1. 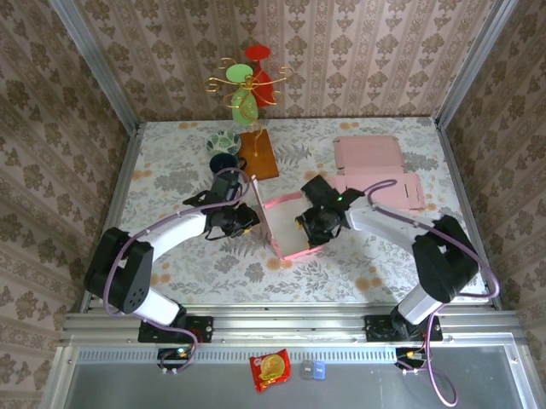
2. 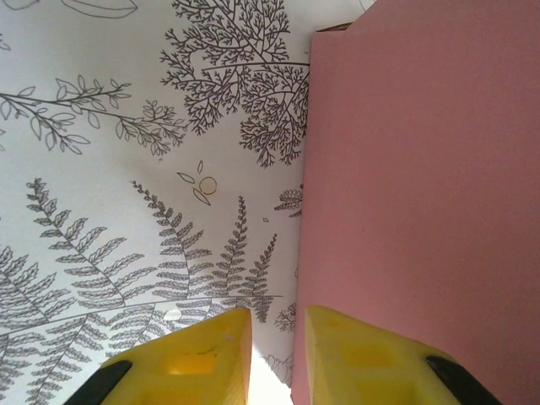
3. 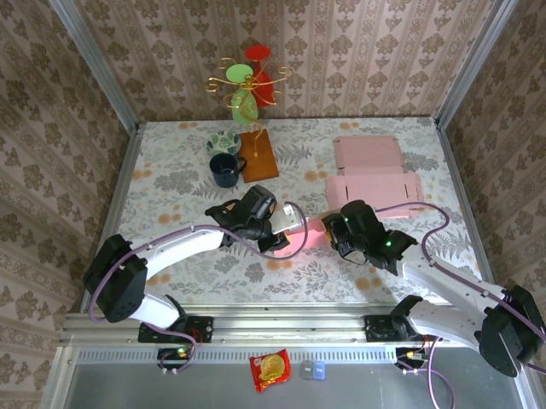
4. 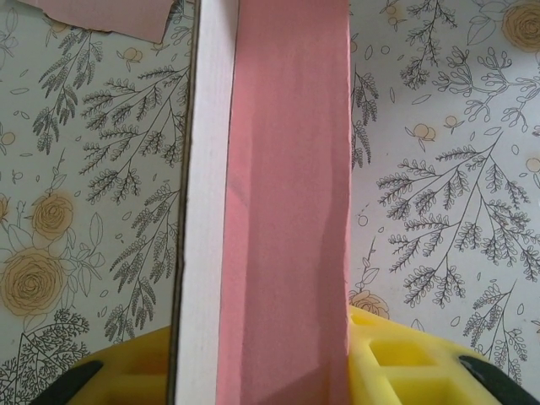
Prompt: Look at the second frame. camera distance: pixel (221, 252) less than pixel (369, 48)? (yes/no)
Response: no

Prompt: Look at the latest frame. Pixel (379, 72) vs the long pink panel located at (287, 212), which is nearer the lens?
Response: the long pink panel located at (287, 212)

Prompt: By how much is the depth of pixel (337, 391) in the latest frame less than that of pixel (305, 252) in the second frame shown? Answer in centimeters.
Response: 9.7 cm

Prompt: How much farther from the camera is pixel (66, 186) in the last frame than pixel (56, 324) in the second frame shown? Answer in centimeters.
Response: 9.4 cm

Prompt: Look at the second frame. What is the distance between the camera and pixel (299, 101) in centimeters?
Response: about 14.2 cm

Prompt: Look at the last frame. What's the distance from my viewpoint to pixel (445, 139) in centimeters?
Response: about 20.4 cm

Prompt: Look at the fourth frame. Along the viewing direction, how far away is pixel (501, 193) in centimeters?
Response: about 19.6 cm

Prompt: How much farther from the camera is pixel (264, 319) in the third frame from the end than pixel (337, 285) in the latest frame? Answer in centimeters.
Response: 10.2 cm

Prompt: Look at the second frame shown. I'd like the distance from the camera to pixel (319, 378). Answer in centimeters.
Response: about 6.9 cm

